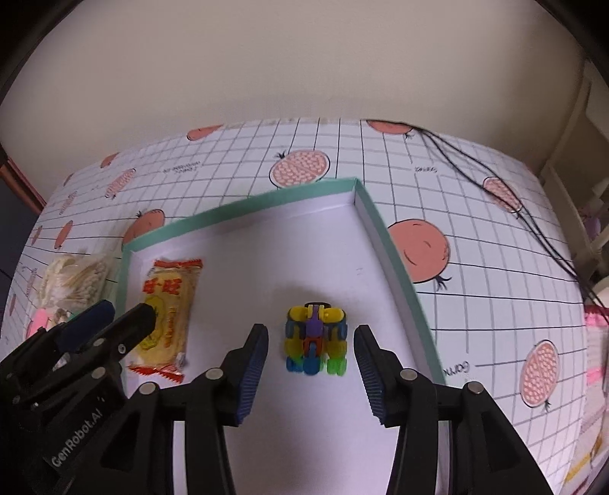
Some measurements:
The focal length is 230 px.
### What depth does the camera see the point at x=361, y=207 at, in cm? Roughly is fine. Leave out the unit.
20

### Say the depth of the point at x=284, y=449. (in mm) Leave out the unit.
128

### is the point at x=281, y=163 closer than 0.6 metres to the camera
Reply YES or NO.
YES

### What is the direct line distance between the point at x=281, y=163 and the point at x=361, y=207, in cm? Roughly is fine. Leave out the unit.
12

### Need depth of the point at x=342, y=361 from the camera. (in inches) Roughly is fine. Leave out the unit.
5

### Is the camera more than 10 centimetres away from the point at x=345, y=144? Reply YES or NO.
YES

